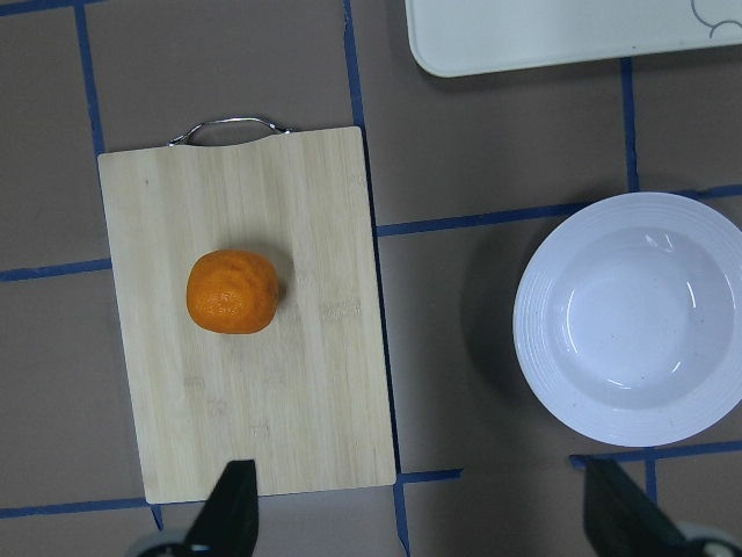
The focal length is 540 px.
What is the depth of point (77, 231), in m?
0.497
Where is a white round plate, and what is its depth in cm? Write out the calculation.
Location: (546, 318)
Opposite edges: (627, 194), (627, 447)
Apparent span = 447 - 194 = 253 px
True span ~ 22.3 cm
Distance = focal length * true span / apparent span = 540 * 22.3 / 253 = 47.6 cm
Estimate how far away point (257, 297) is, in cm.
43.7
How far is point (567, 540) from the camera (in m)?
0.520
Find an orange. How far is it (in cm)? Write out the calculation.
Location: (231, 293)
Opposite edges: (187, 291), (279, 291)
Apparent span = 279 - 187 = 92 px
True span ~ 7.5 cm
Distance = focal length * true span / apparent span = 540 * 7.5 / 92 = 44.0 cm
